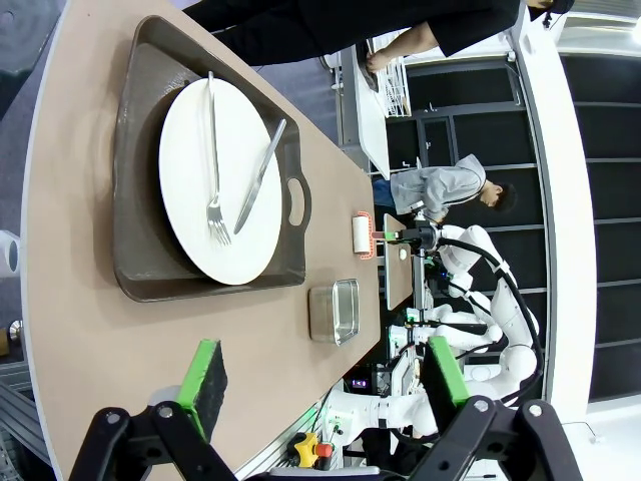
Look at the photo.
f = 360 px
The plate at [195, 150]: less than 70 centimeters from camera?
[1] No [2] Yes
2
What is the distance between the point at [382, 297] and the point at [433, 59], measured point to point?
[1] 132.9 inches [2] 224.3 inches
1
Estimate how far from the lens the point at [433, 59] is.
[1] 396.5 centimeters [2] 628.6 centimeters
1
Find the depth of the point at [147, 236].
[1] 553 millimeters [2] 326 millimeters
2
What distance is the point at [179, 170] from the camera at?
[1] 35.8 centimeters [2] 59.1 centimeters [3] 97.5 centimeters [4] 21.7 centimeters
1
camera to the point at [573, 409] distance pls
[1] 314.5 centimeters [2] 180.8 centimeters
1
